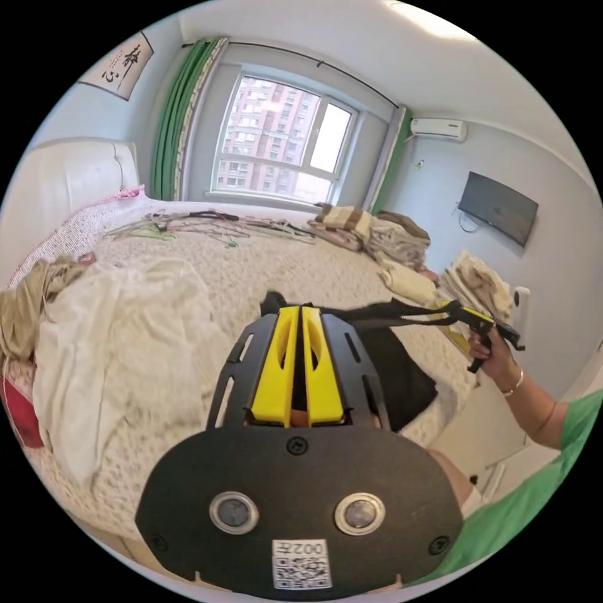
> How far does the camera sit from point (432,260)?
The depth of point (432,260) is 206.7 centimetres.
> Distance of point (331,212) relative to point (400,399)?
The distance separating point (400,399) and point (331,212) is roughly 109.1 centimetres.
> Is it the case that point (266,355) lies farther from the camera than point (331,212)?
No
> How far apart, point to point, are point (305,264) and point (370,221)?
The vector from point (305,264) to point (370,221) has a length of 64.9 centimetres.
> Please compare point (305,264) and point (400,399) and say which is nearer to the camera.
From the camera's viewpoint, the closer of point (305,264) and point (400,399) is point (400,399).
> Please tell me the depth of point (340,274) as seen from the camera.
The camera sees point (340,274) at a depth of 74.2 centimetres.
